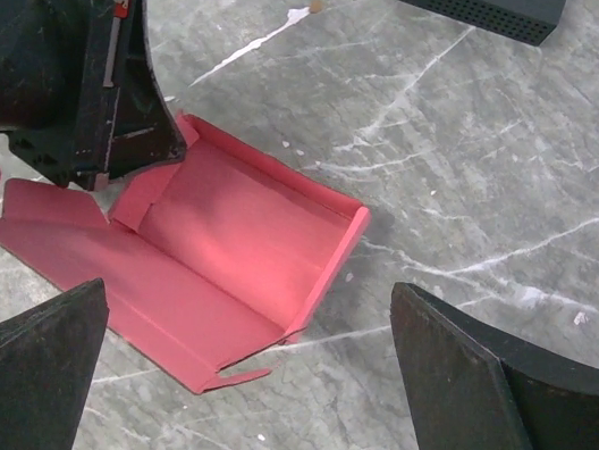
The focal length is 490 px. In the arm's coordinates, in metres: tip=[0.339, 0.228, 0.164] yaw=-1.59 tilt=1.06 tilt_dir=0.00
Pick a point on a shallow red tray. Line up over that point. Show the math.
Shallow red tray: pixel (217, 251)
Going straight down, the gripper lands at: (266, 311)
Offset right in the picture ≈ -0.031 m
Offset up in the picture ≈ 0.036 m
Picture right, in the arm's axes = (cos(yaw), sin(yaw)) = (cos(-1.59), sin(-1.59)) = (-0.019, -1.000)
Picture up, in the arm's axes = (-sin(yaw), cos(yaw)) = (1.000, -0.019)
Move = offset right · picture right + offset up · picture up = -0.031 · (-0.019, -1.000) + 0.036 · (1.000, -0.019) = (0.037, 0.030) m
Goal = tip + move = (0.339, 0.228) + (0.037, 0.030) = (0.376, 0.258) m
Length of the move = √(0.037² + 0.030²) = 0.048 m
Lined up already (within 0.02 m)? 0.048 ≥ 0.02, so no
